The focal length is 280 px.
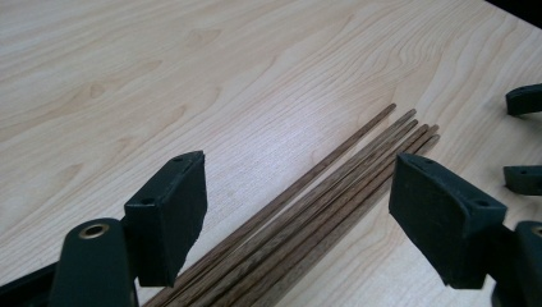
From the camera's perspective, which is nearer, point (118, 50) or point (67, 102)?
point (67, 102)

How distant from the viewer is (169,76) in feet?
0.777

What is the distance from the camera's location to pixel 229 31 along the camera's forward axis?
0.895ft

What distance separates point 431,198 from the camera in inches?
3.09

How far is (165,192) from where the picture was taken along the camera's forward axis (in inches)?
2.85

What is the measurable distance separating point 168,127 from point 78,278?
0.169 meters

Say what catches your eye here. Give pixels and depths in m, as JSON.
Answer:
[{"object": "sticks", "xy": [332, 186], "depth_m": 0.191}]

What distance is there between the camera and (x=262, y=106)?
0.227 m

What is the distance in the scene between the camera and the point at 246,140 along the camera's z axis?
20.9 centimetres

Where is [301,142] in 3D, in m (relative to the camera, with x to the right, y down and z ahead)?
(0.023, -0.009, 0.212)

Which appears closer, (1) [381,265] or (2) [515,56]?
(1) [381,265]

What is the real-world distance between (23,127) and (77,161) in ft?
0.178

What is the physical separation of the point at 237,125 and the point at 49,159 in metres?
0.132

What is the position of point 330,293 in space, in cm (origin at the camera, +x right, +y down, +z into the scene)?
(3.4, 8.1, 15.9)

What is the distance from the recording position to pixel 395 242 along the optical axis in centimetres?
17.7

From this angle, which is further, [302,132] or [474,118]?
[474,118]

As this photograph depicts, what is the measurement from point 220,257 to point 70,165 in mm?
122

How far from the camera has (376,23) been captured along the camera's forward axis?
29.8cm
